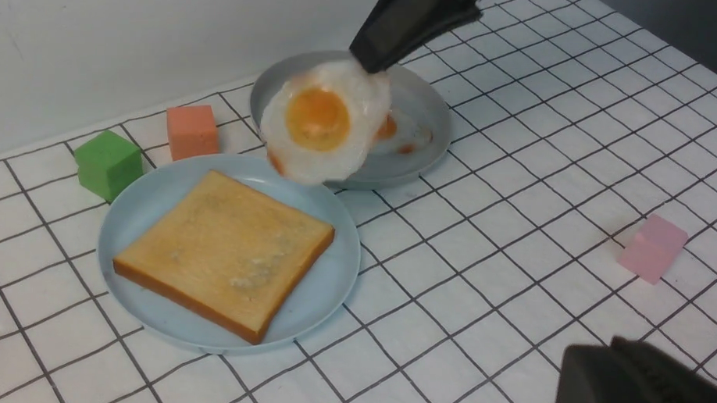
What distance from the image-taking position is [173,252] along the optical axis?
490 millimetres

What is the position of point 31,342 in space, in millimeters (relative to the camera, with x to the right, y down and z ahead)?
(-211, 91, 447)

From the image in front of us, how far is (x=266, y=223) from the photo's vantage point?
52.5 cm

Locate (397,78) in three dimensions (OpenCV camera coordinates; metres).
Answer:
(0.039, -0.122, 0.702)

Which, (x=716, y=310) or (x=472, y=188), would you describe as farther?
(x=472, y=188)

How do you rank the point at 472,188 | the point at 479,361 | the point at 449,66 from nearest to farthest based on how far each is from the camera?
1. the point at 479,361
2. the point at 472,188
3. the point at 449,66

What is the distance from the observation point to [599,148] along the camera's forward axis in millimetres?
710

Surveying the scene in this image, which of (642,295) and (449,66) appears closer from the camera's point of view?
(642,295)

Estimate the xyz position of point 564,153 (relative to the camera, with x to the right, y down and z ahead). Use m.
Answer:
(0.200, -0.047, 0.697)

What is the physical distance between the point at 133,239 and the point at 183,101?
176mm

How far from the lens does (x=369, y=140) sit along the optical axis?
1.451ft

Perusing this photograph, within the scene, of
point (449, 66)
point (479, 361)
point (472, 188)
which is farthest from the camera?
point (449, 66)

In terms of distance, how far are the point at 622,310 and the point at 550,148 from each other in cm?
19.7

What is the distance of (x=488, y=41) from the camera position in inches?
32.18

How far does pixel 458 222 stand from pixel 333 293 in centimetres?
14.9

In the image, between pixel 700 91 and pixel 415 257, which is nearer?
pixel 415 257

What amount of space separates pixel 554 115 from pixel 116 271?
466 mm

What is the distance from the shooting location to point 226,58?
2.143 feet

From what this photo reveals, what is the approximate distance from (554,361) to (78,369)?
327 mm

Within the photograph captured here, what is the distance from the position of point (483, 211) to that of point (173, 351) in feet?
0.98

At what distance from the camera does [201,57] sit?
632mm

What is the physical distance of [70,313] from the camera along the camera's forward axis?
467mm

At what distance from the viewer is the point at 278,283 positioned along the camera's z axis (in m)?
0.49
